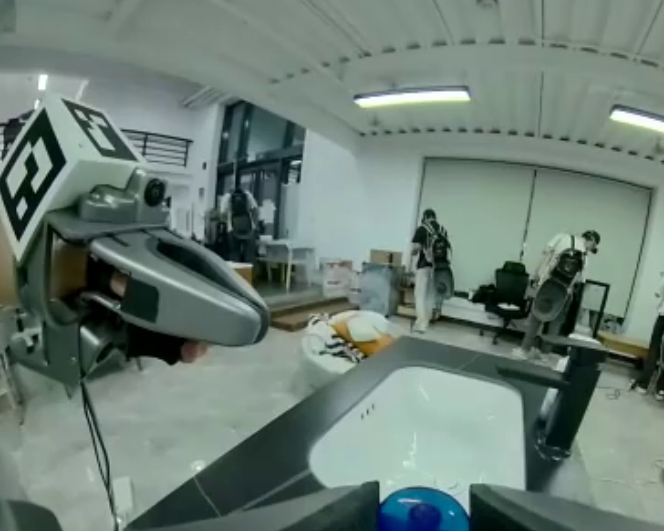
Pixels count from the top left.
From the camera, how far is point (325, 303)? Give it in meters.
4.015 m
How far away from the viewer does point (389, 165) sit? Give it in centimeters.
462.0 cm
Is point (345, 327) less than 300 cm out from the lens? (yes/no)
Yes
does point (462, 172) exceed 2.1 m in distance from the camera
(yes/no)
Yes
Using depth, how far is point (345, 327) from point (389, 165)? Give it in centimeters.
339.2 cm
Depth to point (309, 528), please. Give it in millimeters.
52 mm
